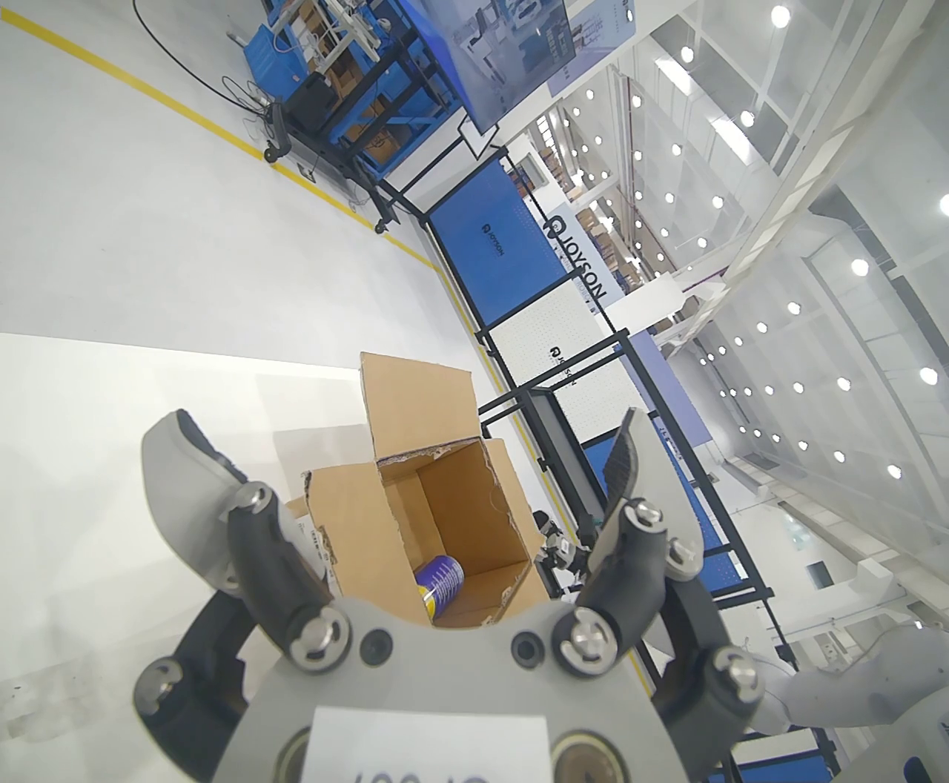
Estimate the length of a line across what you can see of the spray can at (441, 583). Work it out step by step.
True size ≈ 6.6 cm
Opposite edges: (432, 560), (450, 603)
Size in pixels = √((450 − 432)² + (603 − 560)²) = 47 px
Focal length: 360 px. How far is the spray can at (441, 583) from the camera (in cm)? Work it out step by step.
Distance from the camera = focal length × true size / size in pixels = 360 × 6.6 / 47 = 50.6 cm
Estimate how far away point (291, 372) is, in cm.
55.6
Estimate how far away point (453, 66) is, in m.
2.131
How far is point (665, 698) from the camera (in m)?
0.066
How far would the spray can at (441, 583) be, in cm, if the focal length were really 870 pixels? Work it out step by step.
Distance from the camera = focal length × true size / size in pixels = 870 × 6.6 / 47 = 122.2 cm
